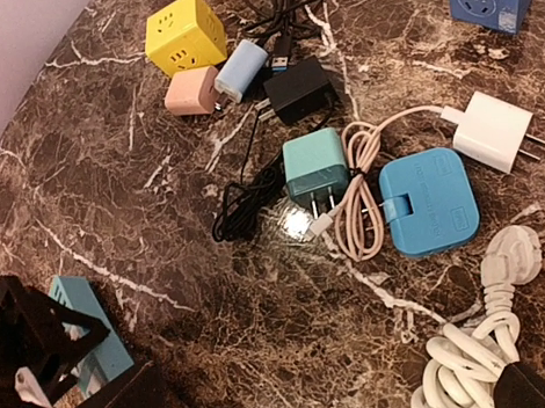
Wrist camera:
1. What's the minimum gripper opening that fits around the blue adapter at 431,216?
0.057 m.
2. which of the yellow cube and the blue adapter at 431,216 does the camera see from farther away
The yellow cube.
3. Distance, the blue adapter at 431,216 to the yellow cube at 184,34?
0.260 m.
